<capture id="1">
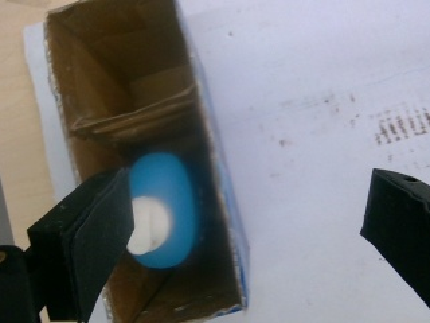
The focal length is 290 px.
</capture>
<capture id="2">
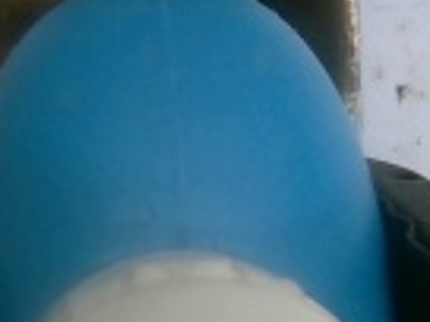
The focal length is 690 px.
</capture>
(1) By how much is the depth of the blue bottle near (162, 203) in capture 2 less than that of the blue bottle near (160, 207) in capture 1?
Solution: 106 millimeters
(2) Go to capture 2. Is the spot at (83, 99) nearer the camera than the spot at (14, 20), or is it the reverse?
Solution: the spot at (83, 99)
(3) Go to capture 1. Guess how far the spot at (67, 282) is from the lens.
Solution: 65 millimeters
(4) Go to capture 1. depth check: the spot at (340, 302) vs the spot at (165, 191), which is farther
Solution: the spot at (340, 302)
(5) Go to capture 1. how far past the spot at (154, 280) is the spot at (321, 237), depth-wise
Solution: 69 millimeters
